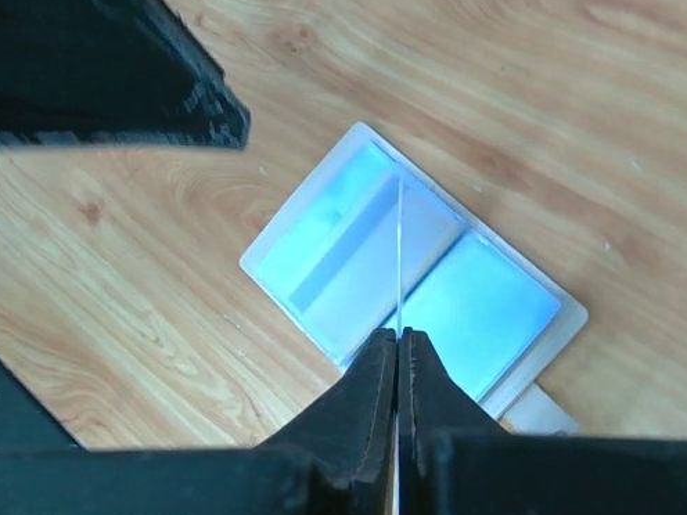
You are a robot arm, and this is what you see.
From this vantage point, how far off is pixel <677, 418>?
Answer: 9.5 inches.
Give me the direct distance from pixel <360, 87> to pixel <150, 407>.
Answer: 8.6 inches.
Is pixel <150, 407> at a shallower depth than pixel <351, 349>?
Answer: No.
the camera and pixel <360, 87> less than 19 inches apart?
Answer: Yes.
